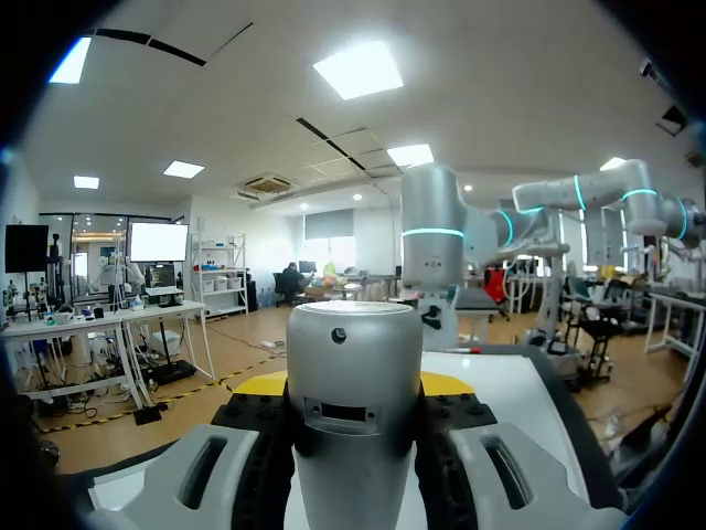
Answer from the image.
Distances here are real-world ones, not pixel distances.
distance from pixel (x=211, y=253) to pixel (x=356, y=167):
3.36m
point-to-point distance pixel (x=514, y=157)–pixel (x=171, y=352):
5.31m
3D dist pixel (x=531, y=278) to pixel (x=215, y=388):
5.07m
farther object (pixel (x=514, y=157) | pixel (x=513, y=283)):
pixel (x=513, y=283)
pixel (x=531, y=278)-pixel (x=171, y=352) closer to camera:
pixel (x=171, y=352)
pixel (x=356, y=167) distance to camera:
3.56m
